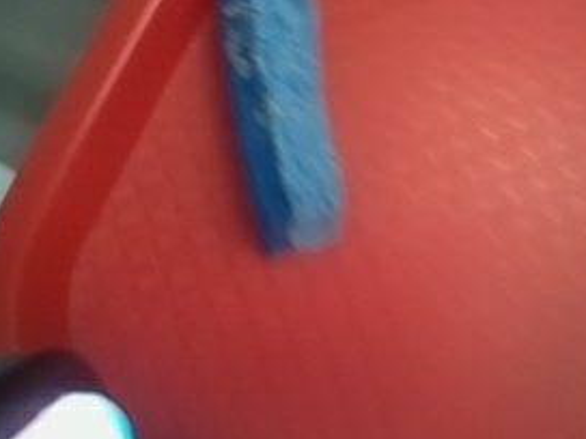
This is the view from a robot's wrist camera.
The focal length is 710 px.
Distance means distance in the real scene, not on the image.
From point (x=399, y=332), how far is point (x=444, y=274)?

approximately 1.9 cm

dist point (x=39, y=194) to point (x=173, y=233)?

approximately 3.3 cm

Estimate the camera's range to point (x=444, y=274).

approximately 18.6 cm

Is the gap between the camera and point (x=574, y=242) smaller than 10 cm? Write 1 for yes and 0 for no.

0

I want to know how far point (x=324, y=373) is from the camera.

approximately 18.7 cm

Estimate how far from the lens point (x=399, y=332) is.

approximately 18.6 cm

Checking: how far is point (x=39, y=194) from my camera right now?

approximately 17.6 cm

